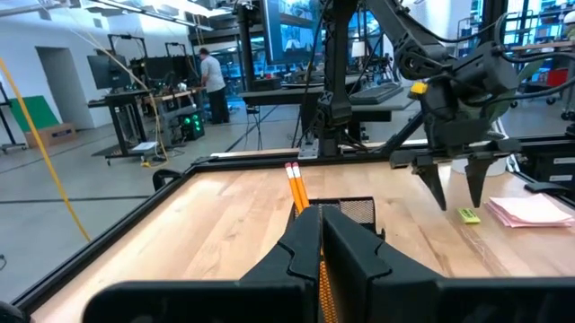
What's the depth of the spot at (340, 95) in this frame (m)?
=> From where the picture was taken, the spot at (340, 95) is about 0.68 m away.
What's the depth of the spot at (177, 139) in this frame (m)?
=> From where the picture was taken, the spot at (177, 139) is about 4.51 m away.
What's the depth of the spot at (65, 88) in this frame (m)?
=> From where the picture was taken, the spot at (65, 88) is about 5.42 m away.
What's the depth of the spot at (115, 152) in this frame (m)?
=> From where the picture was taken, the spot at (115, 152) is about 4.32 m away.
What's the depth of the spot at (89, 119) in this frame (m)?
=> From where the picture was taken, the spot at (89, 119) is about 5.57 m away.
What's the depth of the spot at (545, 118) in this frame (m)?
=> From where the picture was taken, the spot at (545, 118) is about 3.57 m away.
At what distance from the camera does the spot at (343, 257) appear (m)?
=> Seen from the camera, the spot at (343, 257) lies at a depth of 0.08 m.
